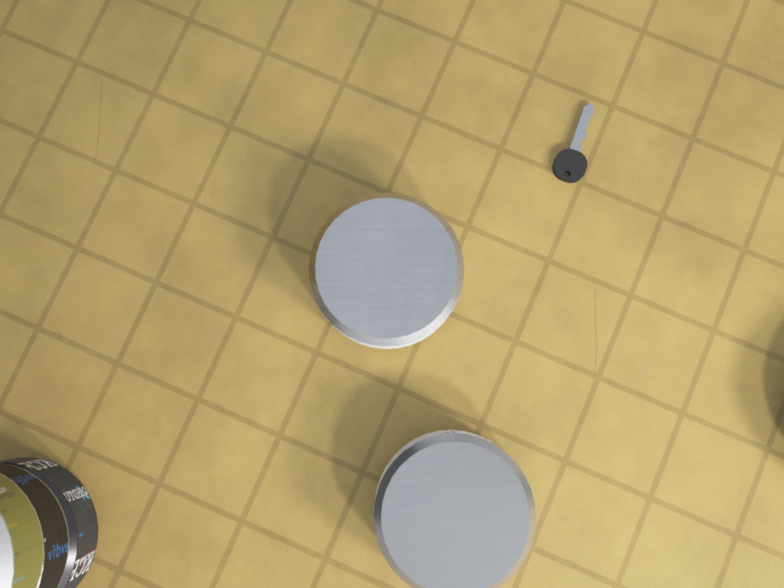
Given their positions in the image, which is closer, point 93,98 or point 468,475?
point 468,475

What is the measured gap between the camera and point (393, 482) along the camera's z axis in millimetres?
374

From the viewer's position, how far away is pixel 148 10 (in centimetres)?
44.3

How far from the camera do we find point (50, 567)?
34.8 centimetres

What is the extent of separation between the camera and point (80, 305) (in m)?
0.421

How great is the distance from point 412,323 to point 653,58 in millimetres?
225

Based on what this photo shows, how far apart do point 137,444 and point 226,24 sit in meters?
0.258

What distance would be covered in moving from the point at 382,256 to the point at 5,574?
0.227 meters

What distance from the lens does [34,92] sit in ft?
1.433

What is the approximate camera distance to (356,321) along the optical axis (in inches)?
15.12

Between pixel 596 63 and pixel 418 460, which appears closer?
pixel 418 460

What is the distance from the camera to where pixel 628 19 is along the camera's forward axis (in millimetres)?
441

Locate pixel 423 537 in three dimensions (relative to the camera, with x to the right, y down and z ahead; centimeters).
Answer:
(1.6, 12.6, 37.0)

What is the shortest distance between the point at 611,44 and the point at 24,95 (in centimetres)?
35.9

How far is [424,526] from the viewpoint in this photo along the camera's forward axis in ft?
1.217

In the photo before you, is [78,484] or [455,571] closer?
[455,571]

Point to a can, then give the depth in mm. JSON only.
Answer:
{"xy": [454, 512], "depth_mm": 372}

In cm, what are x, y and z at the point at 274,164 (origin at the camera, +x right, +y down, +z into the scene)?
(-7.1, -7.8, 43.1)
